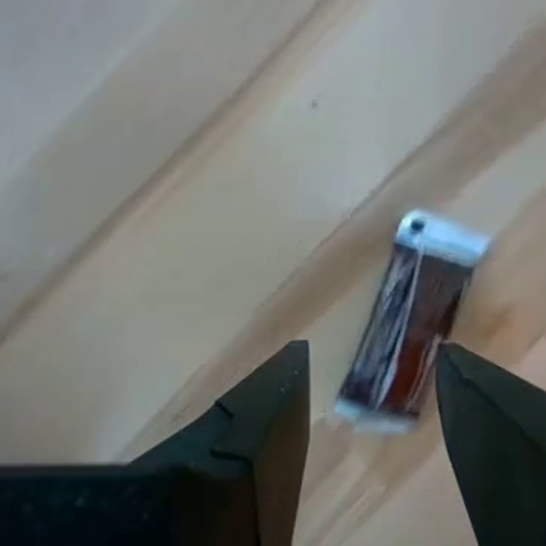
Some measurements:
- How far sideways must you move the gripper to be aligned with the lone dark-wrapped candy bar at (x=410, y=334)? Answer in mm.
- 16 mm right.
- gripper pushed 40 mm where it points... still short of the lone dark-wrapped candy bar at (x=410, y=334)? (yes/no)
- Yes.
